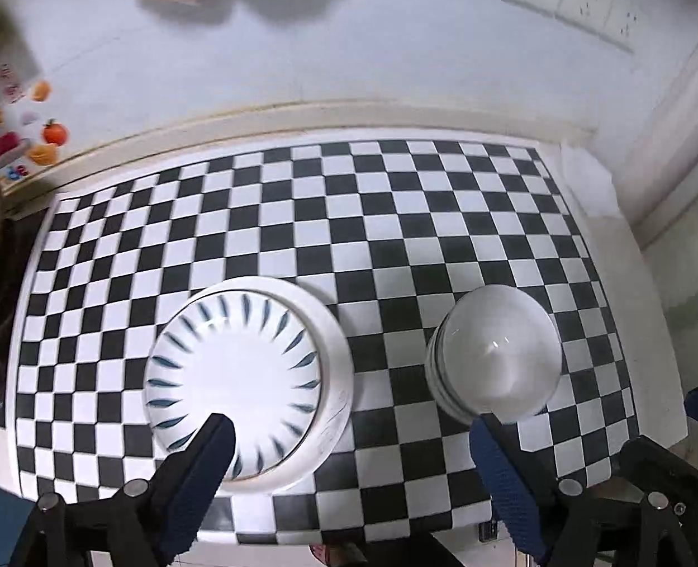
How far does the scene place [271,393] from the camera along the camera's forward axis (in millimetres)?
302

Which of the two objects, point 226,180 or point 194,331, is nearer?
point 194,331

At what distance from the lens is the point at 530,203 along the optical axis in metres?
0.455

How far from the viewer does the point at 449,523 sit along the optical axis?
0.266 metres

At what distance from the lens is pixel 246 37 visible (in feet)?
1.187

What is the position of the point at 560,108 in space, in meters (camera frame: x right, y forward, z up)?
(0.375, 0.473, 0.327)

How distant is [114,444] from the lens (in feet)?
0.952

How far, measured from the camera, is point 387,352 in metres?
0.350

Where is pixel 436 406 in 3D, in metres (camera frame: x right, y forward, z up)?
(0.089, 0.324, -0.123)

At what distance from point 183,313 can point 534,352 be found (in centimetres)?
34.0

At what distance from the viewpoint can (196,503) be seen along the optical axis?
7.4 cm

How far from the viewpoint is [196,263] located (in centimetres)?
39.7

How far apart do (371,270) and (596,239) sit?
0.367 meters

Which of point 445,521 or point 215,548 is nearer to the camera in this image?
point 445,521

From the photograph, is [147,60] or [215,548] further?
[215,548]

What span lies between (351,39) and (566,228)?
41.0cm

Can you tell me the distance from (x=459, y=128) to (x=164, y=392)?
572mm

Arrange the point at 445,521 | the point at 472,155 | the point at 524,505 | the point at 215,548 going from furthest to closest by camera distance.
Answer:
1. the point at 215,548
2. the point at 472,155
3. the point at 445,521
4. the point at 524,505

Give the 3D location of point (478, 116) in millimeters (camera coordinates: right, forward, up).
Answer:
(213, 497, 286)

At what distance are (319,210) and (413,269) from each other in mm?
142

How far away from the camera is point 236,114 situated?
1.548 ft

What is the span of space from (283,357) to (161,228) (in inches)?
10.70

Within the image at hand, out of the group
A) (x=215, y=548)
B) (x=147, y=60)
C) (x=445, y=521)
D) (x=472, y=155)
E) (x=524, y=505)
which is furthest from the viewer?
(x=215, y=548)
